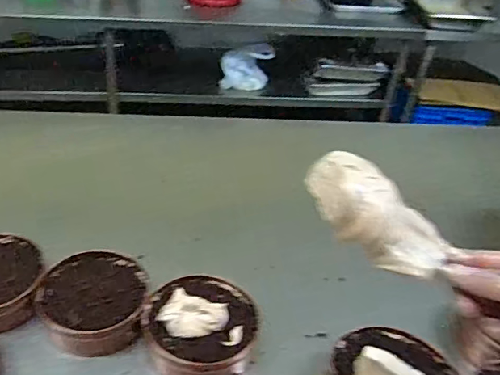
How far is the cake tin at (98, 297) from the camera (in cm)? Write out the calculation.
Endpoints: (34, 297), (147, 296)
Physical size ≈ 15.9 cm
Size in the image = √((147 − 34)² + (297 − 296)²) = 113 px
Focal length ≈ 480 px
Depth = focal length × physical size ÷ size in the image = 480 × 15.9 ÷ 113 = 67.5 cm
